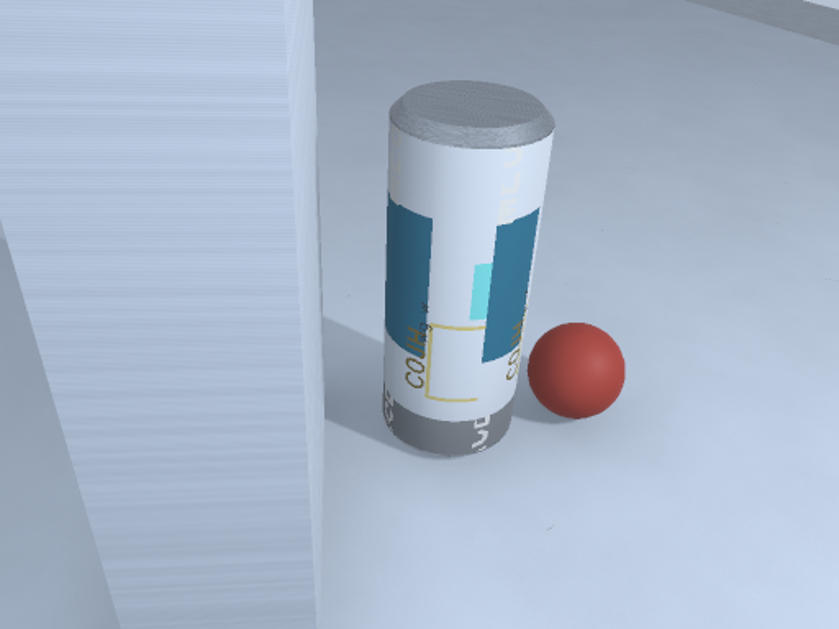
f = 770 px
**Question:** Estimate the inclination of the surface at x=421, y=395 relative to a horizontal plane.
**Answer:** 90 deg

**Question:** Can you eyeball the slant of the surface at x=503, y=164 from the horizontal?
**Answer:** 90 deg

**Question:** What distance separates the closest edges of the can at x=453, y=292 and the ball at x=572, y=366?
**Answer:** 0.7 cm

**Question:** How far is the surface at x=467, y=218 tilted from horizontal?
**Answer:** 90 deg

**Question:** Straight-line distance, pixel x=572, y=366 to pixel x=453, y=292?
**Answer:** 7.2 cm

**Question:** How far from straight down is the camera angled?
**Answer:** 56 deg

